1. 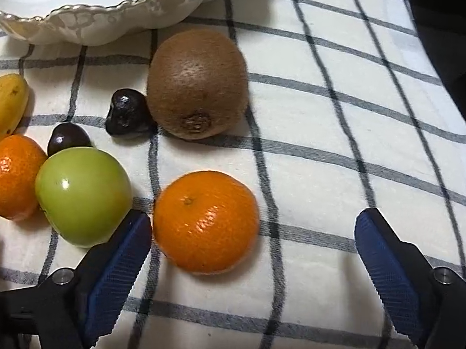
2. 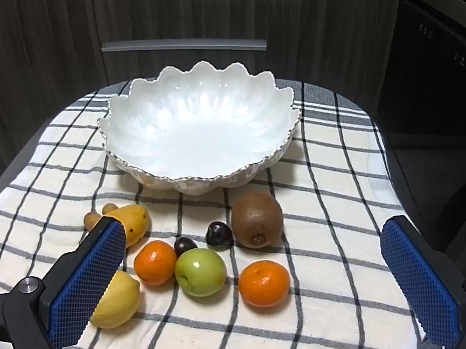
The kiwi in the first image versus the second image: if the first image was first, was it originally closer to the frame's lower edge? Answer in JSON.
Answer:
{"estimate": "no"}
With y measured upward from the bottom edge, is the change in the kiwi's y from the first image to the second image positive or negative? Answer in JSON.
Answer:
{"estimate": "negative"}
